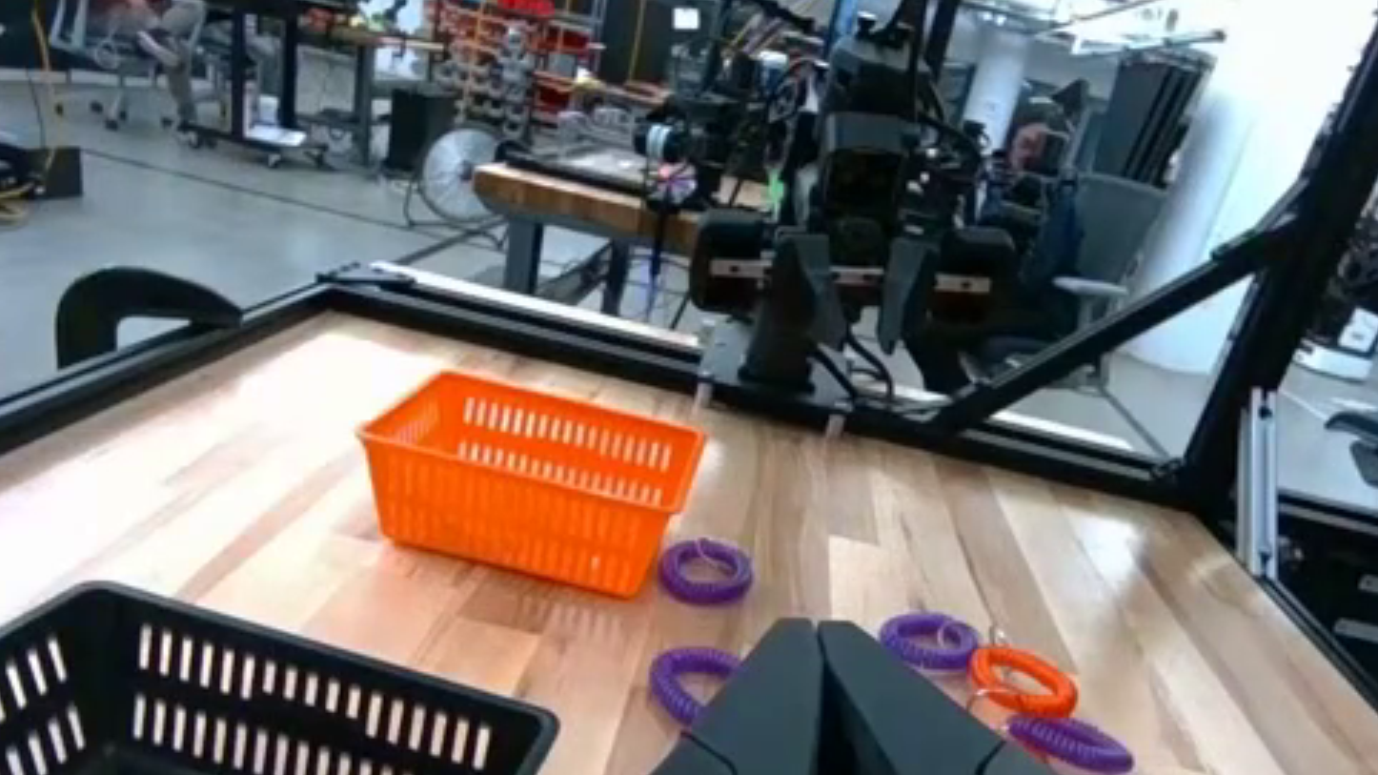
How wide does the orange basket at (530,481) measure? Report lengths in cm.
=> About 14.3cm.
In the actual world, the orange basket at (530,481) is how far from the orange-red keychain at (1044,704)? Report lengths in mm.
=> About 252mm.
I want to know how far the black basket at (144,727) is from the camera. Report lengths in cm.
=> About 29.3cm.
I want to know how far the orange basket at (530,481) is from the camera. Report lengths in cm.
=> About 41.8cm.
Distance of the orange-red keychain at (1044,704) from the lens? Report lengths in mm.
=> About 415mm.
